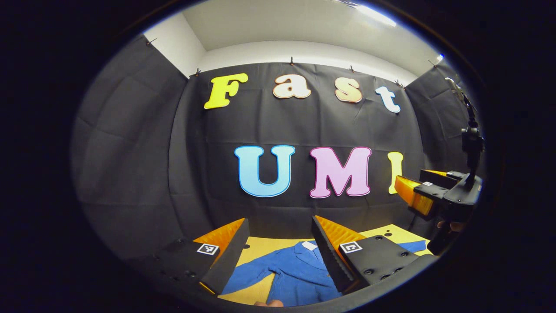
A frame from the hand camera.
<question>how far away is the spot at (278, 215) from the camera in this shot
I need it in cm.</question>
<answer>approx. 72.0 cm</answer>
<question>What distance separates the spot at (288, 225) from the camera in cm?</question>
<answer>approx. 71.8 cm</answer>
<question>Could you work out the distance between the spot at (366, 127) and the spot at (371, 115) in cm?</question>
<answer>approx. 11.9 cm</answer>
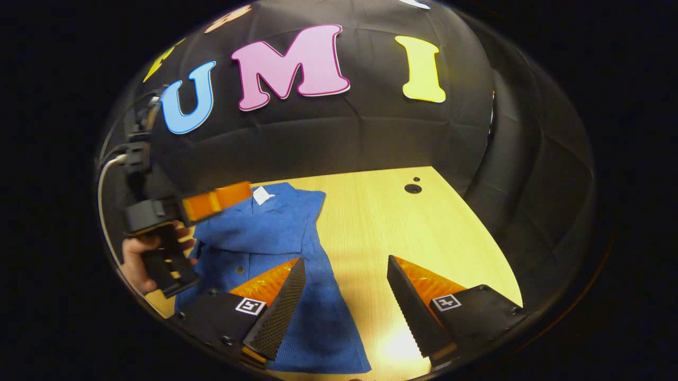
<question>how far away is the table at (413, 233) from the camera in this shot
I need it in cm.</question>
<answer>approx. 33.6 cm</answer>
<question>What distance separates the spot at (264, 83) from the camera in cm?</question>
<answer>approx. 35.8 cm</answer>
<question>Could you work out the distance between the table at (413, 233) and the spot at (470, 215) in cm?</question>
<answer>approx. 18.6 cm</answer>
